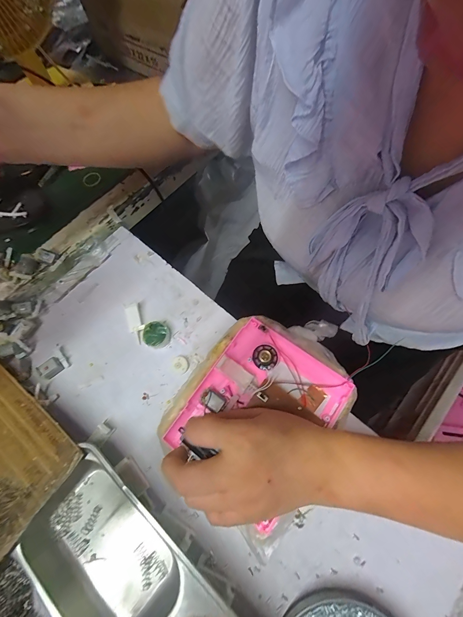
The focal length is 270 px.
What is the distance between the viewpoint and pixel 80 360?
35.5 cm

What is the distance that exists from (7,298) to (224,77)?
0.387m

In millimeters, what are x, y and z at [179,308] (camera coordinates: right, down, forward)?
(-72, 0, 373)

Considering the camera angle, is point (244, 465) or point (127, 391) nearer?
point (244, 465)

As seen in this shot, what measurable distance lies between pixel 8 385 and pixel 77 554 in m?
0.197

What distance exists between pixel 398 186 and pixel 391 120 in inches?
1.59

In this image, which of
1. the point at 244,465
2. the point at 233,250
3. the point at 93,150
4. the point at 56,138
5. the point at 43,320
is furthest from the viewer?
the point at 233,250

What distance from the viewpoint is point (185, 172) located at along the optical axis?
479 millimetres

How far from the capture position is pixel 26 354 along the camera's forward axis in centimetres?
35.6

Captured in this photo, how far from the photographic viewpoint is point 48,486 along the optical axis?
26.1cm

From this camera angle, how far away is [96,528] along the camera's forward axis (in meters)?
0.282

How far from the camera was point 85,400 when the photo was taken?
0.335 m

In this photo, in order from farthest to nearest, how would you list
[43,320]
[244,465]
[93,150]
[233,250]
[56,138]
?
[233,250] > [43,320] > [93,150] > [56,138] > [244,465]

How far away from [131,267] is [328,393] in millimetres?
316

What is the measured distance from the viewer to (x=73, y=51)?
1.900 ft

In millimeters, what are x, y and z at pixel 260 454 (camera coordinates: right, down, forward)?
(22, 110, 202)

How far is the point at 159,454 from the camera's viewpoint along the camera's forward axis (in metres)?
0.311

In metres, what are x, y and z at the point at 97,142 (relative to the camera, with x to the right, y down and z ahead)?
(-0.146, -0.181, 0.294)

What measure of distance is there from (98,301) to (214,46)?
0.317m

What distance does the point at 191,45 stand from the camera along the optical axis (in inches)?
10.02

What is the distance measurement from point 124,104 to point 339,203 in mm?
263

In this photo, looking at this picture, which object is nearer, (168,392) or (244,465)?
(244,465)
